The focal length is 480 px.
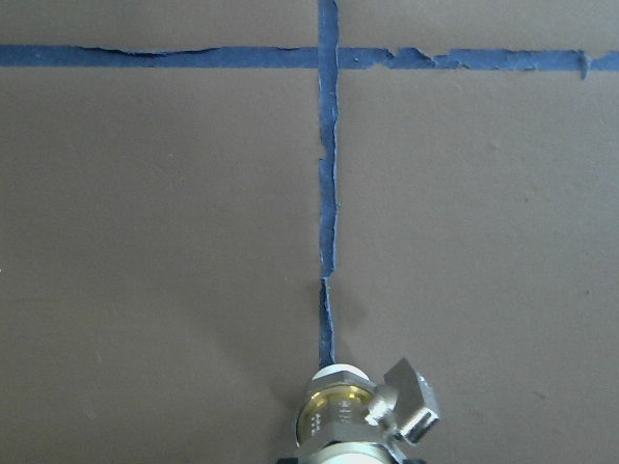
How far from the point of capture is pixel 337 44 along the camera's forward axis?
229 millimetres

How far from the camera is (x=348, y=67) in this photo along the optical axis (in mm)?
230

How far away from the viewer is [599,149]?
9.28 inches

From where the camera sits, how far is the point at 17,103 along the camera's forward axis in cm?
22.6

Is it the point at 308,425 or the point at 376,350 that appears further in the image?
the point at 376,350

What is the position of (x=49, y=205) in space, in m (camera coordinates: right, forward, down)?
(-0.122, 0.229, -0.013)

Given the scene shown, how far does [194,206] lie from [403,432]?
0.445 feet

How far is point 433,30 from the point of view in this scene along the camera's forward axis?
0.230 meters

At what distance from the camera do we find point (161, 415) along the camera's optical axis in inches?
9.29

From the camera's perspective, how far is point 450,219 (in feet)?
0.772

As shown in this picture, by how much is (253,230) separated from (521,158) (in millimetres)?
136

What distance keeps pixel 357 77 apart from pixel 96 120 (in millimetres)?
125

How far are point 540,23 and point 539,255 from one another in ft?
0.373

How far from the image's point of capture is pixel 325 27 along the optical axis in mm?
229

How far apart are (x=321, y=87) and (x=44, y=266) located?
15.6 cm

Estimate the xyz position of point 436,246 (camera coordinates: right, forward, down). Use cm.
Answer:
(6.2, 23.6, 0.7)

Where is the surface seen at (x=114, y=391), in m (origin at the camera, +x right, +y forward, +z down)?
(-0.094, 0.235, 0.077)

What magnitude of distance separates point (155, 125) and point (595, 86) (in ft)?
0.704

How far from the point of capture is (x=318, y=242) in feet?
0.768

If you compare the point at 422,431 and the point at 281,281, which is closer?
the point at 422,431
